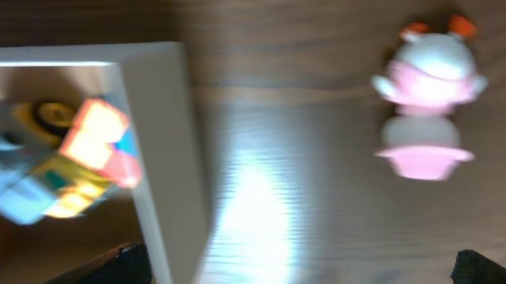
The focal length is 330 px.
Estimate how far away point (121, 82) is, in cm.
16.3
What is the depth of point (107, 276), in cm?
7.8
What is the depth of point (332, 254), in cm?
32.9
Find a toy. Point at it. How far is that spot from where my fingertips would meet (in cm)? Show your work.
Where the fingertips would meet: pixel (297, 271), depth ≈ 9.5 cm
Toy: pixel (435, 83), depth ≈ 21.7 cm
Ahead = object depth - fingertip depth = 21.7 - 9.5 = 12.2 cm
Right of the fingertips ≈ 9.3 cm
Down from the fingertips ≈ -8.2 cm
Distance = sqrt(ahead^2 + right^2 + down^2) = sqrt(12.2^2 + 9.3^2 + (-8.2)^2) = 17.4 cm
